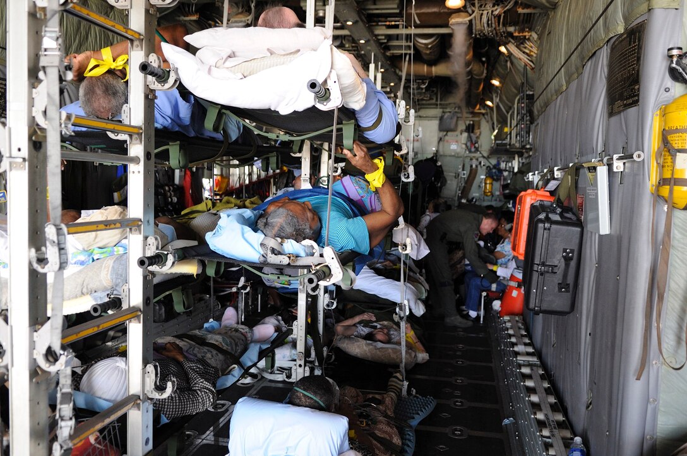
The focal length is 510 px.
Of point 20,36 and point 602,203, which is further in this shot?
point 602,203

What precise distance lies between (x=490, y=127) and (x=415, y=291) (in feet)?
28.2

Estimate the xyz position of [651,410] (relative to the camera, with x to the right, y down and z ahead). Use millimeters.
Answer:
(1671, 989, 2773)

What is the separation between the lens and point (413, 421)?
4551 millimetres

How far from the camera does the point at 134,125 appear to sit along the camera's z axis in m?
2.56

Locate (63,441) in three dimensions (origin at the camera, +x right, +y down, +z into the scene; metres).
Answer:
(-1.05, 0.80, 1.92)

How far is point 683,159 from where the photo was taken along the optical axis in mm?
2367

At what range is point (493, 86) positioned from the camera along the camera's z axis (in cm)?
1125

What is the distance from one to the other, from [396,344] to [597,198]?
3.27m

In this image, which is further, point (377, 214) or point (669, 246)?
point (377, 214)

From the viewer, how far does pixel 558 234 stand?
12.5 feet

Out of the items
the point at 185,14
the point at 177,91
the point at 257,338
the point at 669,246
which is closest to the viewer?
the point at 669,246

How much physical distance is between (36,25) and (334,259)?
163 cm

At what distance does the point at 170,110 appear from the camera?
3.09 metres

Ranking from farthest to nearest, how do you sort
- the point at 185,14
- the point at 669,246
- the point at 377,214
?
the point at 185,14 > the point at 377,214 > the point at 669,246

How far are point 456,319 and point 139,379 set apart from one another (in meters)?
5.88

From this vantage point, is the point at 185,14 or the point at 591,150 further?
the point at 185,14

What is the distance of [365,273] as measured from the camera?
647 centimetres

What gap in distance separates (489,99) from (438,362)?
787 cm

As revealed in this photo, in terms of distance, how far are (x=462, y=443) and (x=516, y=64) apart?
612 centimetres

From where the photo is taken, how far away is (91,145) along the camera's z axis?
11.6 feet

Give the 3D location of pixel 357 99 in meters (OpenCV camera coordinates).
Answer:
(0.07, -0.66, 2.62)

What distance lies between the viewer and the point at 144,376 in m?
2.64
